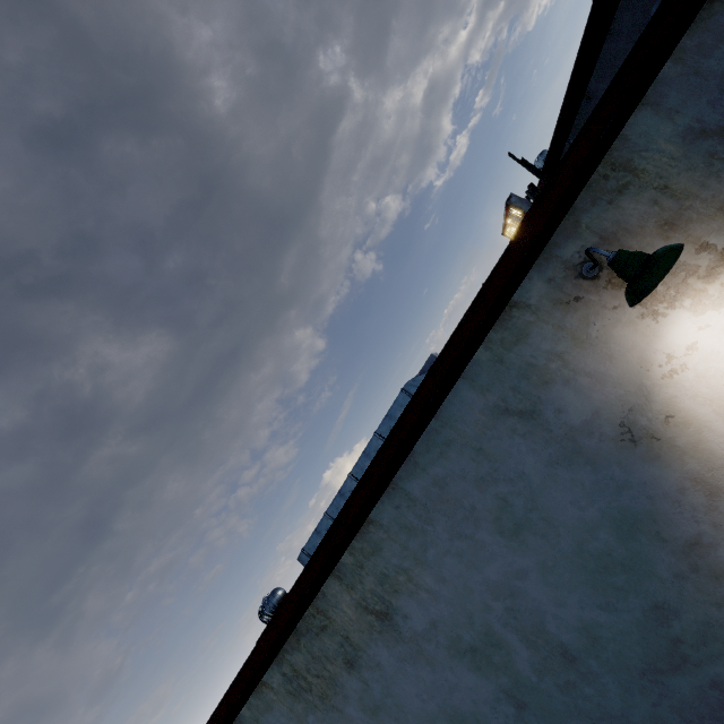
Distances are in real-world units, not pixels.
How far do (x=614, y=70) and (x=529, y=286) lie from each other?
4.18m

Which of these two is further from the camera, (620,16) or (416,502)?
(620,16)

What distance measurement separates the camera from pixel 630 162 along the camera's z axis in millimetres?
2811

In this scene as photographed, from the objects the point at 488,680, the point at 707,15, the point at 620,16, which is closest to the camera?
the point at 707,15

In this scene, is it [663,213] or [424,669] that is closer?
[663,213]

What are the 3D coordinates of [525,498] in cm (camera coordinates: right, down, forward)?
(143, 120, 317)

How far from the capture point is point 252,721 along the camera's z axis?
14.0 feet

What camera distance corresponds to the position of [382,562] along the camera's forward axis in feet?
12.0

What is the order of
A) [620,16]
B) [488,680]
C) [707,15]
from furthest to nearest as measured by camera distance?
1. [620,16]
2. [488,680]
3. [707,15]

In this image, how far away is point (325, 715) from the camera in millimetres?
3947

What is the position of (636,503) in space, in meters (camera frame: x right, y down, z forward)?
(2.20, 1.14, 2.90)

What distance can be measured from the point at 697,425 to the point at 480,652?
107 inches

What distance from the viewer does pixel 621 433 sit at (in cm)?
291

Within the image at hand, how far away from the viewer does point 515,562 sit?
3.22m

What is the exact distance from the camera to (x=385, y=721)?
3713 millimetres

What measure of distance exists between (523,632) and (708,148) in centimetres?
417

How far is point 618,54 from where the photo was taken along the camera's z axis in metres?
4.61

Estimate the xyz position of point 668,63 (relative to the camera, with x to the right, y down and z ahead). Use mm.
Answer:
(2288, -2229, 2707)

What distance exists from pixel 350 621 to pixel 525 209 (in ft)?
57.9

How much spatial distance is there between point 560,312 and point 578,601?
245 centimetres

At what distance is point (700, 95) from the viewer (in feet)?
8.70

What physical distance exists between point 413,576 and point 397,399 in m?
3.43

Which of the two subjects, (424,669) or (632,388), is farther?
(424,669)
